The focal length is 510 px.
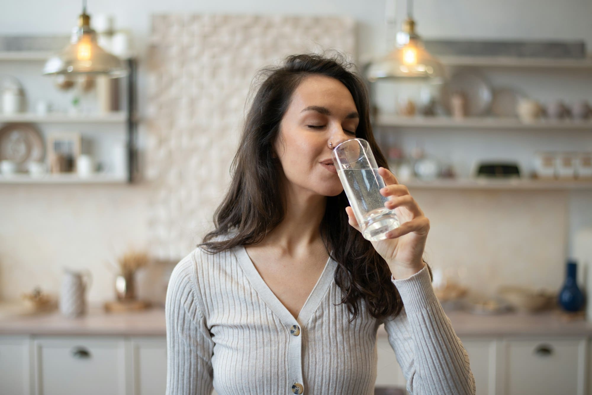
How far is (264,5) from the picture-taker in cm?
319

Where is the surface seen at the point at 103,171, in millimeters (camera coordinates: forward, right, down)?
(3195, -1197, -163)

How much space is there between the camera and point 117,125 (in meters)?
3.22

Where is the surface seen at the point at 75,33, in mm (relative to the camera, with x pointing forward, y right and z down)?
(2066, -884, -659)

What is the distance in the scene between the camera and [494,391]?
2.76 meters

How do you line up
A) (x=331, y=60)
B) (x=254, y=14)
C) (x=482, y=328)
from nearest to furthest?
(x=331, y=60)
(x=482, y=328)
(x=254, y=14)

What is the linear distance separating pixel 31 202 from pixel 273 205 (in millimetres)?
2494

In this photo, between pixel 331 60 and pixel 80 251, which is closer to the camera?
pixel 331 60

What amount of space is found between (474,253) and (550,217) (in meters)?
0.53

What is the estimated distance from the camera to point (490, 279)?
129 inches

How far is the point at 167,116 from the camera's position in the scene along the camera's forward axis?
3121 millimetres

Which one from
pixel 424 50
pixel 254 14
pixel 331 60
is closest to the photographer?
pixel 331 60

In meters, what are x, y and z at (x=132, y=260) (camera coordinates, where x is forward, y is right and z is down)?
(3.03, -0.96, 0.37)

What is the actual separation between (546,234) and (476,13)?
1464mm

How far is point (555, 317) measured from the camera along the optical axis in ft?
9.61

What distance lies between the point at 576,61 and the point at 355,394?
2.68 m

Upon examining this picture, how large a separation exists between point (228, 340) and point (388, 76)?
1.34m

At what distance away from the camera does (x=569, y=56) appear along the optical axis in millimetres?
3088

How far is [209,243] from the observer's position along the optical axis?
133 cm

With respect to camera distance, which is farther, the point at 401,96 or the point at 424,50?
the point at 401,96

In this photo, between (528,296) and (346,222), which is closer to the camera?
(346,222)

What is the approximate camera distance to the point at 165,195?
3.14 m

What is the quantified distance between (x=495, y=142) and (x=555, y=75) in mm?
570
